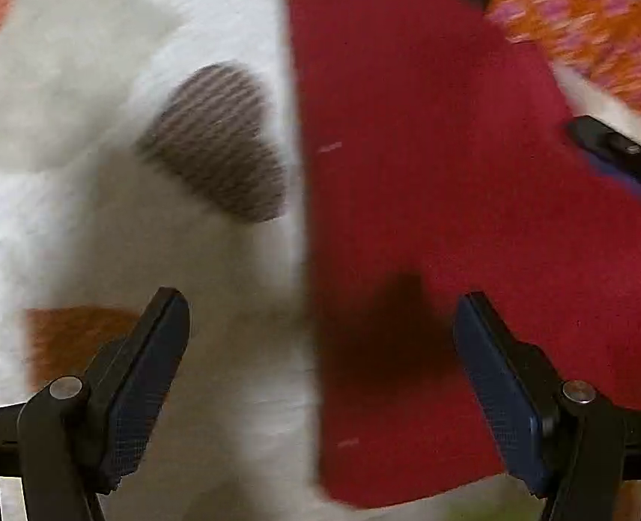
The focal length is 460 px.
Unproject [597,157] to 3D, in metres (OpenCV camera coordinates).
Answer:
(0.147, -0.049, 0.209)

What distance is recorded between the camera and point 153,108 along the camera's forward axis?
0.189m

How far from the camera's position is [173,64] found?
198mm

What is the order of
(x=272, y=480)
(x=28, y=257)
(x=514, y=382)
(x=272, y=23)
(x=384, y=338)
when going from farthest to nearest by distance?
(x=272, y=23)
(x=384, y=338)
(x=272, y=480)
(x=28, y=257)
(x=514, y=382)

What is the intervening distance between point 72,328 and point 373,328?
4.80 inches

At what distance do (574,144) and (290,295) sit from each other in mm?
168

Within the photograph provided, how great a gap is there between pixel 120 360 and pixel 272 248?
126 millimetres

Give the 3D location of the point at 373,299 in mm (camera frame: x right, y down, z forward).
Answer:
(23, 17, 201)

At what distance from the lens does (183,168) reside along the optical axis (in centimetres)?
19.2

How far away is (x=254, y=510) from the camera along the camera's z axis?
0.544 ft

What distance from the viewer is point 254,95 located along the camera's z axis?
218 mm

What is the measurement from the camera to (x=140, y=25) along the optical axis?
0.630 ft

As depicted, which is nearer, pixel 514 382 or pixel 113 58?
pixel 514 382

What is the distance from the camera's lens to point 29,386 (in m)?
0.139

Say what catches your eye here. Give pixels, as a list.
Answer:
- small dark red knit garment [461,207]

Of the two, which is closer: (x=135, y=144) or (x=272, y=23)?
(x=135, y=144)

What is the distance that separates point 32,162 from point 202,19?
11.6 cm

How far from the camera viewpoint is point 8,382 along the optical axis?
13.5cm
